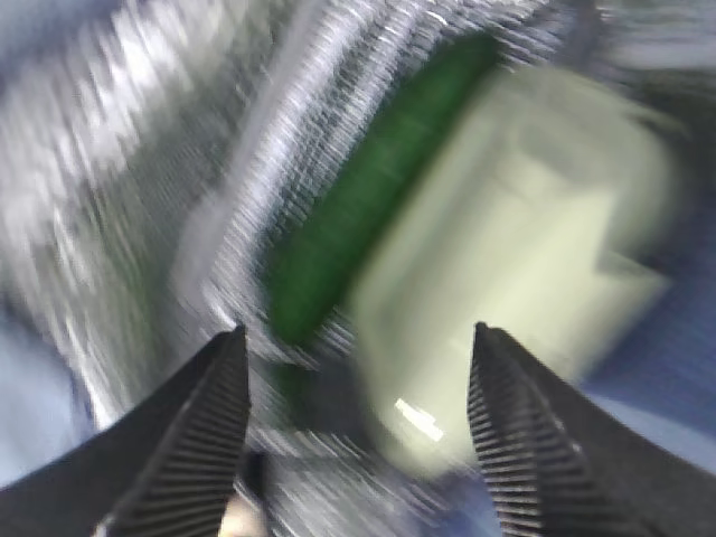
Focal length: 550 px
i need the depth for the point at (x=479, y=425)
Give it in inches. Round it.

4 inches

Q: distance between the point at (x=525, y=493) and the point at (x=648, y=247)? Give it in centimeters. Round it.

14 centimeters

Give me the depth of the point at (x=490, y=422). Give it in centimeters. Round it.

10 centimeters

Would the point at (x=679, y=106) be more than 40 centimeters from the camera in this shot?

Nope

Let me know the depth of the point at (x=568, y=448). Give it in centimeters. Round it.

7 centimeters

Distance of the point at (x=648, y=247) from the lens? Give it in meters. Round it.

0.20 meters

